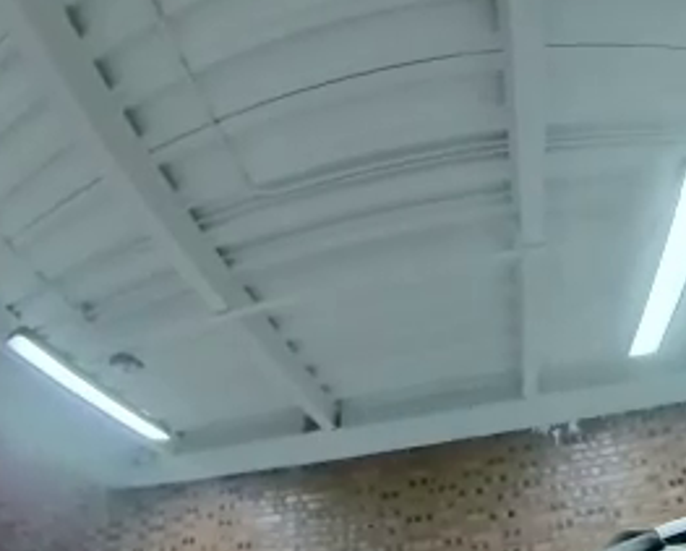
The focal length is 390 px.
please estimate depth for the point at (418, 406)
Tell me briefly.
About 2.65 metres from the camera.
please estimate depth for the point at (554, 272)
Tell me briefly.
About 1.91 metres from the camera.
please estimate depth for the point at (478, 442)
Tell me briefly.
About 2.26 metres from the camera.
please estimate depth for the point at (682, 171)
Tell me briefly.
About 1.08 metres from the camera.
